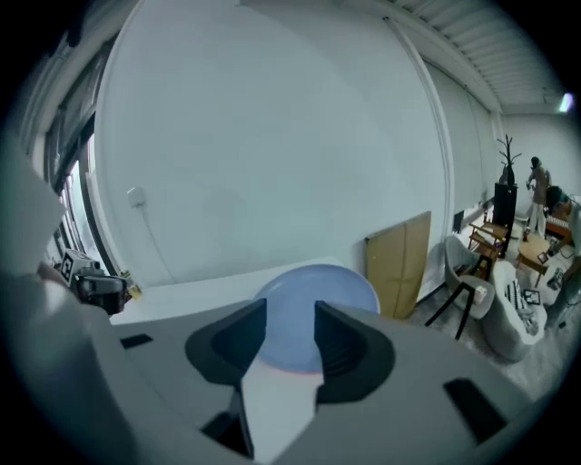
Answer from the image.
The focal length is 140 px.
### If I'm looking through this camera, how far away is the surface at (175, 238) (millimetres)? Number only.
542

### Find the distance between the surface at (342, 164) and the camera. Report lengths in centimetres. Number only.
54

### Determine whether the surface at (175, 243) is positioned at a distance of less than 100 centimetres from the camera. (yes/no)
Yes

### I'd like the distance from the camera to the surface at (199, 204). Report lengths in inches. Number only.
20

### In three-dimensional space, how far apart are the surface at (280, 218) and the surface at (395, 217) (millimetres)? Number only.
612

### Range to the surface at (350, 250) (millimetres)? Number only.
660

